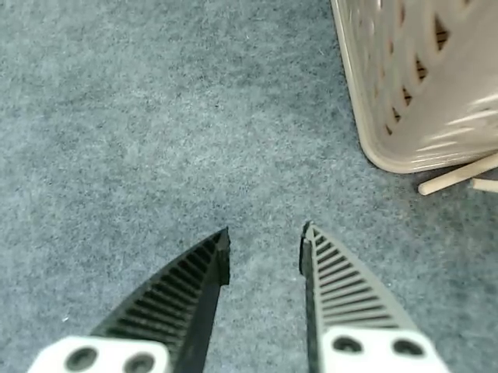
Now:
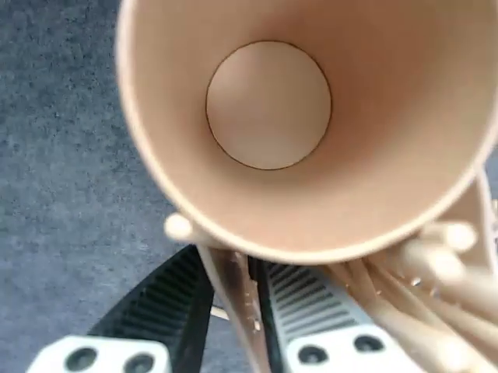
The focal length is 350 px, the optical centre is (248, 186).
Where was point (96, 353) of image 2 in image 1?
on the gripper
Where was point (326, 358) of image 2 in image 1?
on the gripper
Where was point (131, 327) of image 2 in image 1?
on the gripper
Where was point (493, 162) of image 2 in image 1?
out of view
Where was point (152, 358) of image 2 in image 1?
on the gripper
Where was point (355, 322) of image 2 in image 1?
on the gripper
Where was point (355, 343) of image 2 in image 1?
on the gripper
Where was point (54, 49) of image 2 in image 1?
out of view
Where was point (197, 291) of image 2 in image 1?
on the gripper
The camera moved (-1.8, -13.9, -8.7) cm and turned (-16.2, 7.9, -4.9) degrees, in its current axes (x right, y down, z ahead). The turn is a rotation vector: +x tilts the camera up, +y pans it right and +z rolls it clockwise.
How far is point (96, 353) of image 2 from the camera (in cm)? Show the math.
In image 1: it moves with the camera, so can't triangulate
Depth by eye: about 7.4 cm
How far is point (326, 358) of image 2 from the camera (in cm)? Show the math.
In image 1: it moves with the camera, so can't triangulate
Depth by eye: about 7.4 cm
